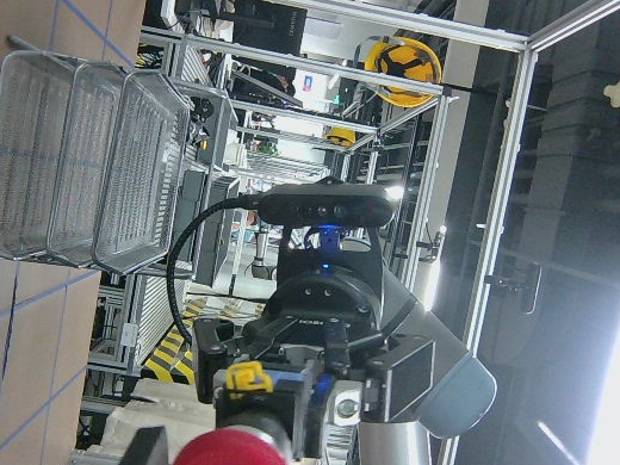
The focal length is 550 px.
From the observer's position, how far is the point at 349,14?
1.303 m

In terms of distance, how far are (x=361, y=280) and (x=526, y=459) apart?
0.264 m

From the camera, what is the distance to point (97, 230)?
675mm

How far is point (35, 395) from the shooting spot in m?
1.004

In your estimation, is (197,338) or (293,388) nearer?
(293,388)

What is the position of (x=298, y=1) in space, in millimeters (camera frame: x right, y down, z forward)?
(-26, -529, 1271)

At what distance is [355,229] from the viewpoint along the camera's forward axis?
1.366ft

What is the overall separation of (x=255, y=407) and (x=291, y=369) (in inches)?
1.67

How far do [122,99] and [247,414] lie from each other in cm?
55.4

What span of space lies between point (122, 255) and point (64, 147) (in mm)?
200

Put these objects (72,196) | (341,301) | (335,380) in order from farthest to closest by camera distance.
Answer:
(72,196) > (341,301) > (335,380)

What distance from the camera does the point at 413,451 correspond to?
16.21 inches

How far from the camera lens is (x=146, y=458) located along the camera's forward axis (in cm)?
12.6

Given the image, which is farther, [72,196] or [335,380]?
[72,196]

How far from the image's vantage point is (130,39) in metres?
1.183

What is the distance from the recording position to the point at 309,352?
305mm

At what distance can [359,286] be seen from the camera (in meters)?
0.378

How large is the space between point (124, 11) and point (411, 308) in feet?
3.050

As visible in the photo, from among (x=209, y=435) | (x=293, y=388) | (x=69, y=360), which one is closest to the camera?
(x=209, y=435)

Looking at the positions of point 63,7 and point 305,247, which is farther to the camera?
point 63,7

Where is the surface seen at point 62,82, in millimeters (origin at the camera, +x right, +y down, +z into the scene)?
(-356, -216, 786)

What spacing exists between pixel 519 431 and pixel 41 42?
82.8 centimetres

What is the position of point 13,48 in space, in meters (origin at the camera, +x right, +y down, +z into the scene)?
(-0.379, -0.236, 0.695)
